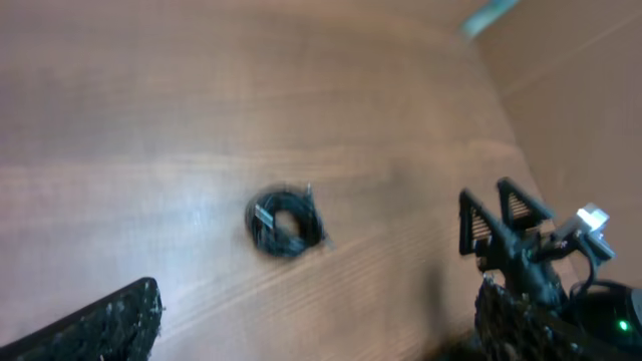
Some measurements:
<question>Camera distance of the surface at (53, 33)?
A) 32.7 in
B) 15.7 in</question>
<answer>B)</answer>
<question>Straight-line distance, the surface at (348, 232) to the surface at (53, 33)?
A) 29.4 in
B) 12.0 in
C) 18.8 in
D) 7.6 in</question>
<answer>C)</answer>
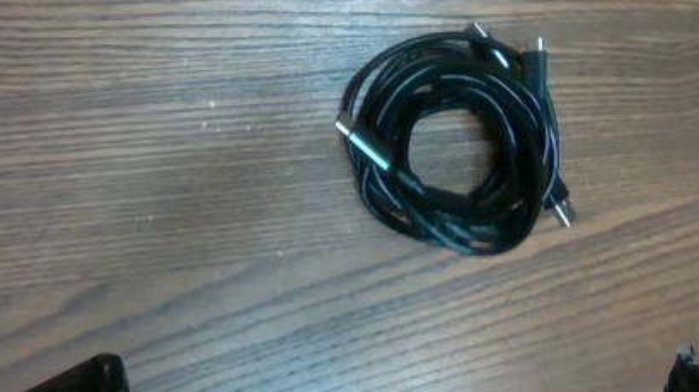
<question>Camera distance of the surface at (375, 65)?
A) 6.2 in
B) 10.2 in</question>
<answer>B)</answer>
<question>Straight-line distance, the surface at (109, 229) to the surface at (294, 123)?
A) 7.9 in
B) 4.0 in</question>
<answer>B)</answer>
